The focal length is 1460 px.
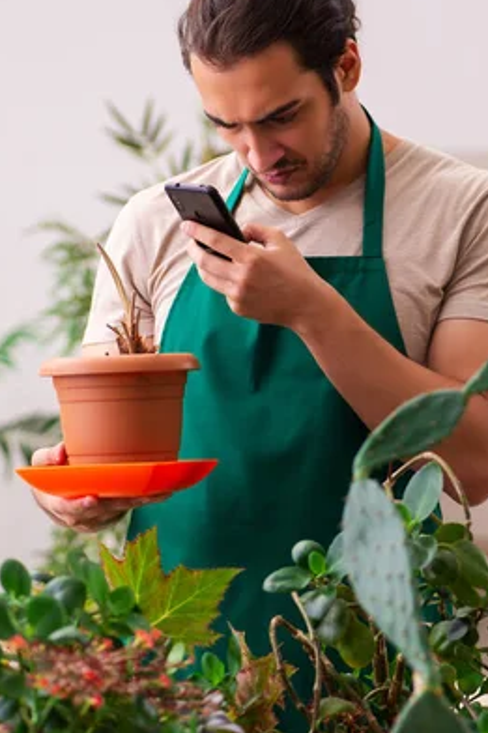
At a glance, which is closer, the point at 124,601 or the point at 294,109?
the point at 124,601

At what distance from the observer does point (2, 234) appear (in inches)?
182

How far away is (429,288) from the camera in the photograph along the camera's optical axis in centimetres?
180

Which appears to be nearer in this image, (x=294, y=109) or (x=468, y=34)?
(x=294, y=109)

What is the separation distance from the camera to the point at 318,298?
5.21ft

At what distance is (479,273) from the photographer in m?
1.79

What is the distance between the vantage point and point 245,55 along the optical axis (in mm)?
1615

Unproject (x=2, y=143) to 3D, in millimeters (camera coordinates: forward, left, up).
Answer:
(4624, 765, 709)

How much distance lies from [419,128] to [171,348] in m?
2.64

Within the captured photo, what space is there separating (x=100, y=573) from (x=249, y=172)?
3.62 feet

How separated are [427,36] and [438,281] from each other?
273cm

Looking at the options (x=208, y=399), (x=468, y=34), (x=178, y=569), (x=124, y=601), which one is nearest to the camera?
(x=124, y=601)

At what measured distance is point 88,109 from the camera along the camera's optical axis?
15.1 feet

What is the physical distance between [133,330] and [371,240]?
39 centimetres

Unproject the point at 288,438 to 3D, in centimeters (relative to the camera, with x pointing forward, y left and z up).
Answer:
(178, -5, -9)

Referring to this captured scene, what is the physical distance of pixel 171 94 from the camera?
4.54 meters

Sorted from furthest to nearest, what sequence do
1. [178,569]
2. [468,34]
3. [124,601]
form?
[468,34], [178,569], [124,601]

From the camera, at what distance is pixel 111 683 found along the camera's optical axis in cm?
83

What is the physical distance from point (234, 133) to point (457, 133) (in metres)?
2.76

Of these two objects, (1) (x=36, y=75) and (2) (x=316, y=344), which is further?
(1) (x=36, y=75)

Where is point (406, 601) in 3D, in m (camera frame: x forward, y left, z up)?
(0.70, -0.08, -0.11)

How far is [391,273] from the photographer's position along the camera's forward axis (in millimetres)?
1806

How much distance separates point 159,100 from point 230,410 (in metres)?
2.86
